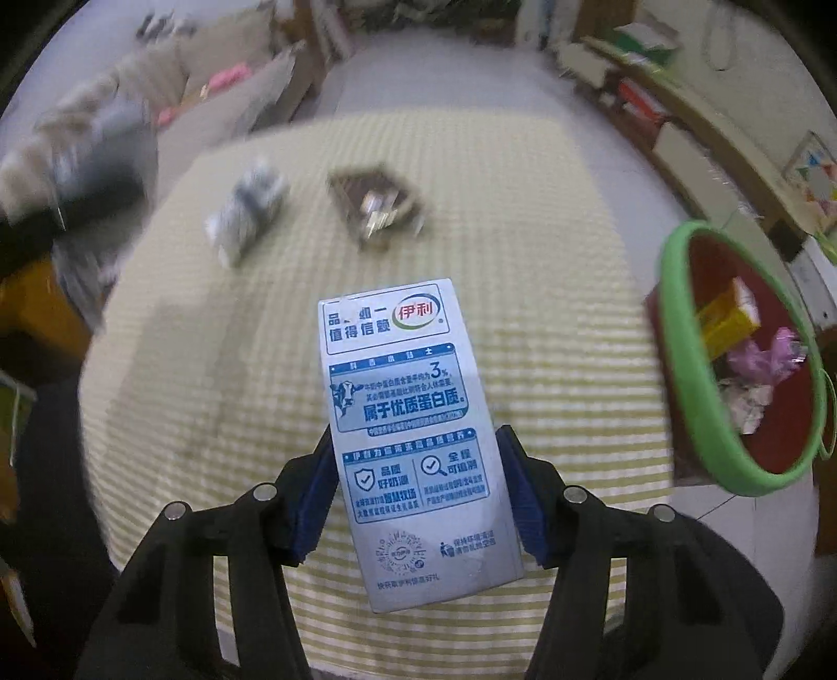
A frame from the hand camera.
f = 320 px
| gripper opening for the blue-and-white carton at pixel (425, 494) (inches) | 1.9 |
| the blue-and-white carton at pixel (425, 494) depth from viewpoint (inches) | 3.5 |
